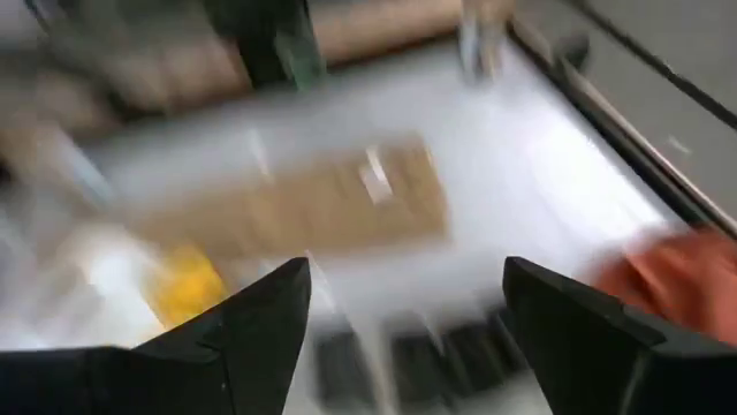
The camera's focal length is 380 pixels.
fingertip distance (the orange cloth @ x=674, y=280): 28.8 centimeters
